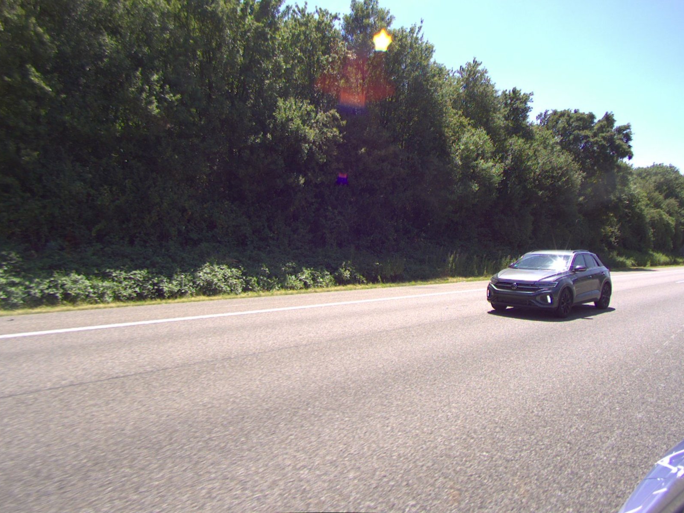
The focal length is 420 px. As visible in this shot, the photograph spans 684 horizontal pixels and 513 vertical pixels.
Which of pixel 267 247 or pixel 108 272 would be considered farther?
pixel 267 247

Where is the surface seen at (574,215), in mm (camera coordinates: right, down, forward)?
(21419, -3617, 39745)

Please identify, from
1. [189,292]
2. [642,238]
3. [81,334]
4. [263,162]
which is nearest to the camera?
[81,334]

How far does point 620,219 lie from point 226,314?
56.0m

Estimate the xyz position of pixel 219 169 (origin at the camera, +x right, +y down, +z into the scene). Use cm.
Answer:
(-667, -455, 2293)

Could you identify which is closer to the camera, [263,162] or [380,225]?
[263,162]

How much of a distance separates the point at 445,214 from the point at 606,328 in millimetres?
20721

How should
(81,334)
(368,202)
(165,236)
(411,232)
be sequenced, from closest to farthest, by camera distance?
(81,334) → (165,236) → (368,202) → (411,232)

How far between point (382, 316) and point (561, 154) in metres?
35.2

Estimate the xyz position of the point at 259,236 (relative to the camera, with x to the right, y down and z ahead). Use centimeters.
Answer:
(-399, -92, 2037)

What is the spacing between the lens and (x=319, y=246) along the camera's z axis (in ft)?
67.8

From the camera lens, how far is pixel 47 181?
1414 centimetres

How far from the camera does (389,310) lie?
1054 centimetres

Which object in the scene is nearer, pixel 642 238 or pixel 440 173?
pixel 440 173

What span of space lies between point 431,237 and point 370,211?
6.46m

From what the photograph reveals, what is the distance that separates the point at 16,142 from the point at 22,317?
7830mm

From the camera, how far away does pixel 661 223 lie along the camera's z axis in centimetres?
6239

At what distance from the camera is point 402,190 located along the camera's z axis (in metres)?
26.8

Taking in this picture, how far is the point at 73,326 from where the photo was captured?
7.98 m

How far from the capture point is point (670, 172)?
75727mm

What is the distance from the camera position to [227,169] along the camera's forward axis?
21.5 meters

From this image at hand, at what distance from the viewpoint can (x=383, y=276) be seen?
68.9 feet

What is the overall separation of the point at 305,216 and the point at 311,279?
17.9 feet
